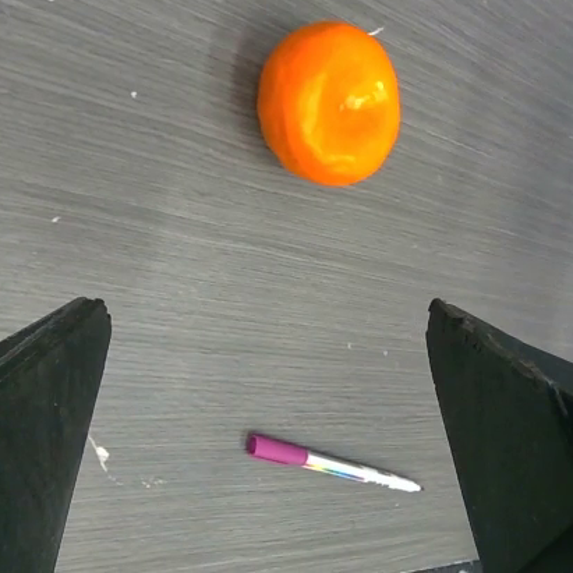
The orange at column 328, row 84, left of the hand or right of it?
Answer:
right
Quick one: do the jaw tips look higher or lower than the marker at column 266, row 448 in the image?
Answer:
higher
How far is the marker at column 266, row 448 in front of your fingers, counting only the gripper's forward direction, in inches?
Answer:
1.4
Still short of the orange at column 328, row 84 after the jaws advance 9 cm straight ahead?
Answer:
yep
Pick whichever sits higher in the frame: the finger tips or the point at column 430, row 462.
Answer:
the finger tips
